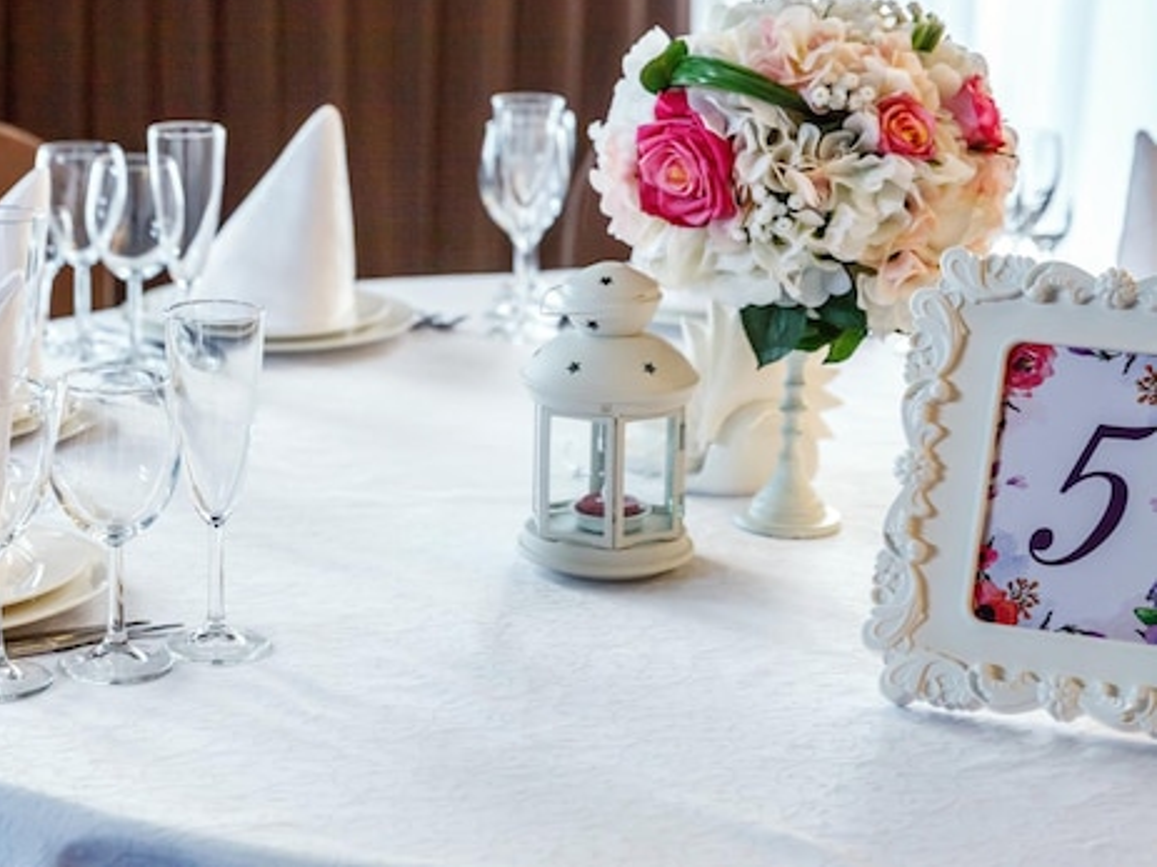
distance from camera to the wine glass seen at [216, 445]? Reply in plain English. -> It's roughly 1.92 metres from the lens.
How far off is the flower bouquet seen at [805, 163] from the wine glass seen at [216, 445]? Reply in plain English. -> Close to 0.43 metres.
Point [720, 595] is how far from the camera? Reply in plain English. -> It's roughly 2.07 metres from the lens.
